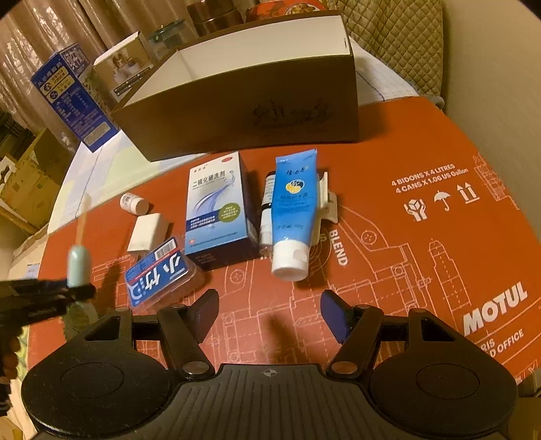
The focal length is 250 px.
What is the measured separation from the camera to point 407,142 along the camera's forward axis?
0.271 meters

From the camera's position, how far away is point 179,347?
66mm

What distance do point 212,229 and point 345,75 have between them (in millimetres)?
203

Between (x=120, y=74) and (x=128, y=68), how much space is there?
2.4cm

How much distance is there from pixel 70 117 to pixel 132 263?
43.9cm

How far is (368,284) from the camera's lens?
0.208 metres

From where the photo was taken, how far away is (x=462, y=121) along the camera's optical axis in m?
0.677

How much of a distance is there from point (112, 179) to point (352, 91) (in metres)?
0.437

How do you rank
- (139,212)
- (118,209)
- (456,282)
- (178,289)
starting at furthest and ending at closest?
(118,209) → (139,212) → (178,289) → (456,282)

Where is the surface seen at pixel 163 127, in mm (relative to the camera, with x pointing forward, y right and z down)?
(315, -152, -151)

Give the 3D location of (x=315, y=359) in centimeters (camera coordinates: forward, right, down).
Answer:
(18.9, 3.7, 10.4)

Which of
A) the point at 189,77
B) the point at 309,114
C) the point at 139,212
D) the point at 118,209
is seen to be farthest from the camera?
the point at 189,77

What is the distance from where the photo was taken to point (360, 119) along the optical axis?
0.311 m

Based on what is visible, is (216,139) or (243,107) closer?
(243,107)

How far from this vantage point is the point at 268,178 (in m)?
0.268

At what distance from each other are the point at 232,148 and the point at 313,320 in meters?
0.253

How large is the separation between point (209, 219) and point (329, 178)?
14.0 cm

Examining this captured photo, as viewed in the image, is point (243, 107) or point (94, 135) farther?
point (94, 135)

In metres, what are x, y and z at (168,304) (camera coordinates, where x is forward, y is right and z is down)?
(0.244, -0.106, 0.073)

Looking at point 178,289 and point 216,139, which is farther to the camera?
point 216,139

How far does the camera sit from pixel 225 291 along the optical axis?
0.243m

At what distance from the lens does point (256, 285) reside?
238 mm

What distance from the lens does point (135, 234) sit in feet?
0.927
